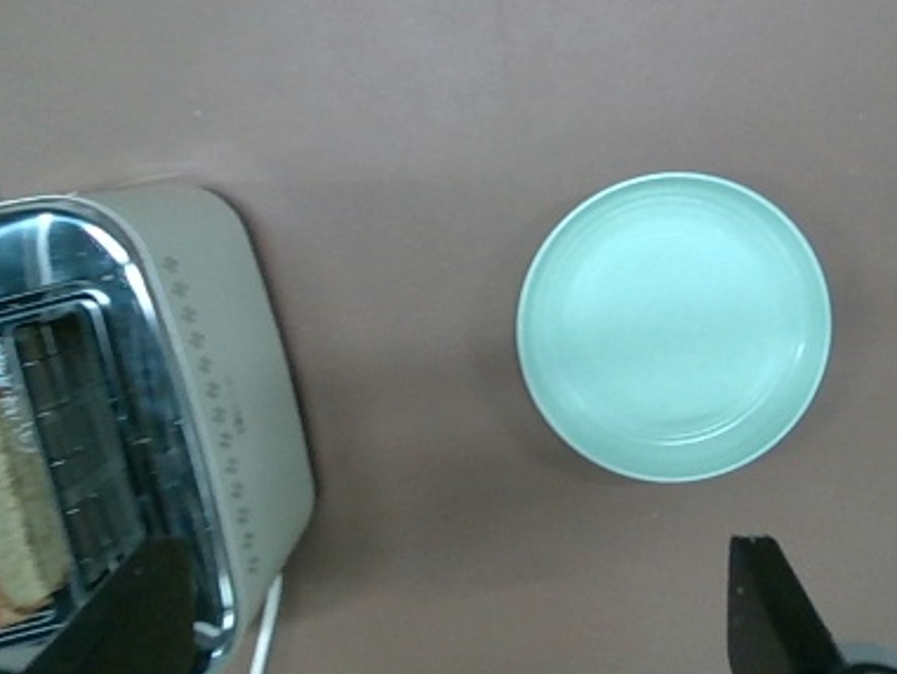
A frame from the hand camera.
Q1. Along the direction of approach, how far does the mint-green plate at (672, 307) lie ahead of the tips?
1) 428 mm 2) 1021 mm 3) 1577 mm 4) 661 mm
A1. 1

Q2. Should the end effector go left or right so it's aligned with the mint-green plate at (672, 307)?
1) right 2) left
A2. 1

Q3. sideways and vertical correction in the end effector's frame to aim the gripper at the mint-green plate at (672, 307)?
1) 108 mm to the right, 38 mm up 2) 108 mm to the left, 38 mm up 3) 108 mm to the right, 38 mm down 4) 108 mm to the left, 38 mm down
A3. 3

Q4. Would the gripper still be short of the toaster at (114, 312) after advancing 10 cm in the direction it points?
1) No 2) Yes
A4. 2

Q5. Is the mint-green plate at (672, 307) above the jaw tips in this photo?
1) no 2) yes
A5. 2

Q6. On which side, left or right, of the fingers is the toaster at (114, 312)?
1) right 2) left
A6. 2

